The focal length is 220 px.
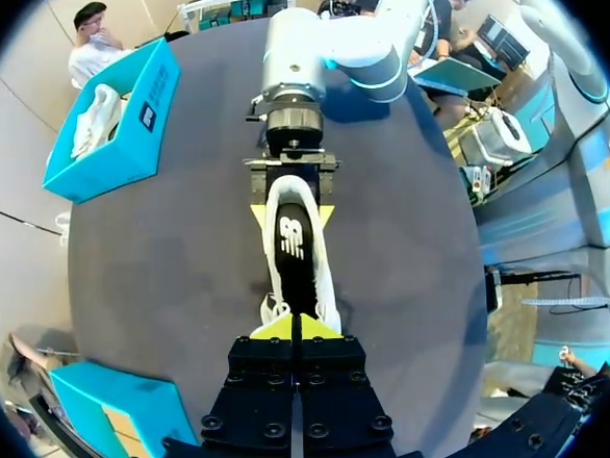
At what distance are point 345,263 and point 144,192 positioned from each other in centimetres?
40.8

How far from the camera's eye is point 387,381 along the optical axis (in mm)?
297

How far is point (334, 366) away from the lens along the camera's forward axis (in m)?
0.072

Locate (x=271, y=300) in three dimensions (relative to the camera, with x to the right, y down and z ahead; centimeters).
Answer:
(-4.6, 9.7, 28.7)

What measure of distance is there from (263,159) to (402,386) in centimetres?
44.7

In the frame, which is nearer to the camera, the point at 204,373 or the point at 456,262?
the point at 204,373

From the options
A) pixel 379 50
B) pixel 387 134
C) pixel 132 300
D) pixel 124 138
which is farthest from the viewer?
pixel 387 134

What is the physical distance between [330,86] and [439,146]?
0.283m

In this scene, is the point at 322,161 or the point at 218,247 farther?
the point at 218,247

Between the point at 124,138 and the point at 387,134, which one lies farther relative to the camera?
the point at 387,134

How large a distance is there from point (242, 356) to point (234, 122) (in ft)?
1.425

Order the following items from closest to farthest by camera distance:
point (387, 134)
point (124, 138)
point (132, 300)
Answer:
point (124, 138), point (132, 300), point (387, 134)

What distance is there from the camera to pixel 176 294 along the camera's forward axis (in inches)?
12.42

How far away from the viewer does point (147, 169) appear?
335 mm

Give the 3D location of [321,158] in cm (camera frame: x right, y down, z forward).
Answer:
(2.2, -9.5, 28.7)

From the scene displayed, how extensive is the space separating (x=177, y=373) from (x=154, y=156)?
0.420 m

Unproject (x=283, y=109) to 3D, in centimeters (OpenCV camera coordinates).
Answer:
(-2.3, -13.4, 22.1)

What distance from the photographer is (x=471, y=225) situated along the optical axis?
1.208ft

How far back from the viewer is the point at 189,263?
1.079 feet

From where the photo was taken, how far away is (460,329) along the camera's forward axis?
12.60 inches

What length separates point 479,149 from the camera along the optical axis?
3.672 feet

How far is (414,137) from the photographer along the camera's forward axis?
406 mm

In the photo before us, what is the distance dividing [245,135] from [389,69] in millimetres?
287
